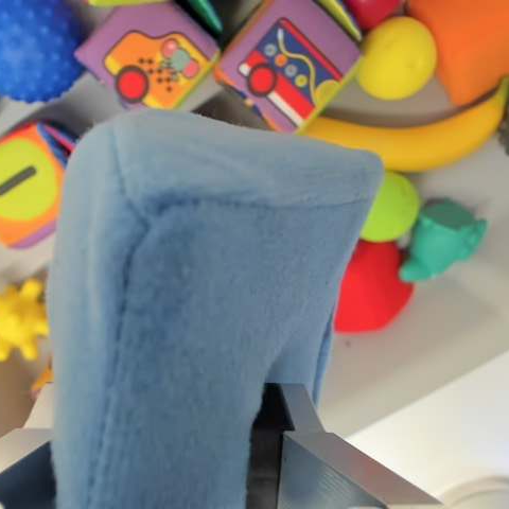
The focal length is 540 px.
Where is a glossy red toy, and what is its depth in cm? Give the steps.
Pixel: (374, 294)
Endpoints: (368, 330), (386, 243)
Size in pixels = √((386 - 368)² + (330 - 243)²) = 89 px
Real size ≈ 8.0 cm
Depth = focal length × real size / size in pixels = 540 × 8.0 / 89 = 48.5 cm
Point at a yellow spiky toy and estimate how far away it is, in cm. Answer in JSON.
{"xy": [16, 320], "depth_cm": 47.5}
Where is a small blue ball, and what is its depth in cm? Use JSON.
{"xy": [22, 41], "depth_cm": 39.0}
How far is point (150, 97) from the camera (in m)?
0.40
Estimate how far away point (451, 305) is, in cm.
50.0
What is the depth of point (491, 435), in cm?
56.9
